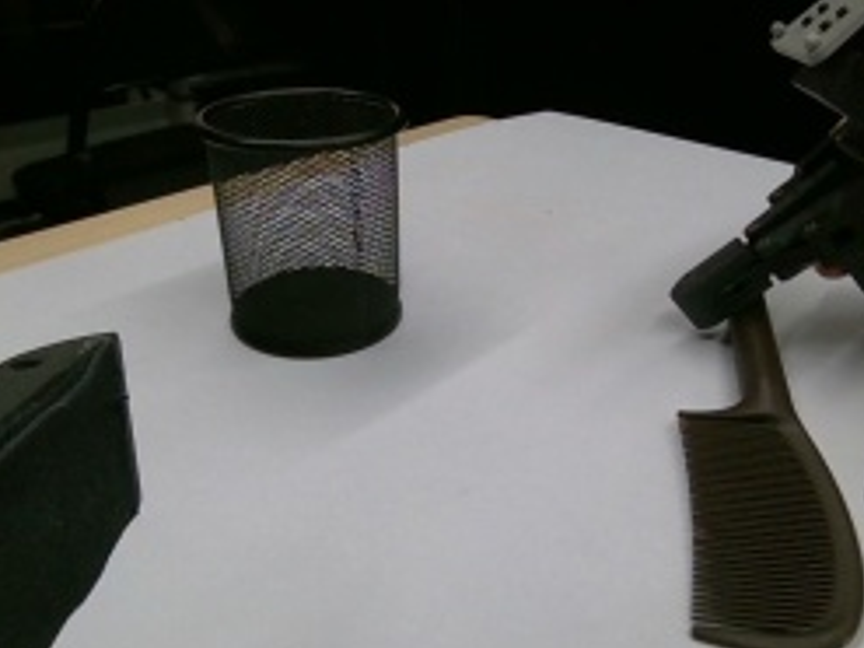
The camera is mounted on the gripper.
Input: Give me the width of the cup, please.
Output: approx. 76 millimeters
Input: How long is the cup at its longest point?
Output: approx. 124 millimeters
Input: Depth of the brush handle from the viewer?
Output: approx. 342 millimeters
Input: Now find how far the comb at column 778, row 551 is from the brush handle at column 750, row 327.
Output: approx. 129 millimeters
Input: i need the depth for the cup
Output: approx. 324 millimeters
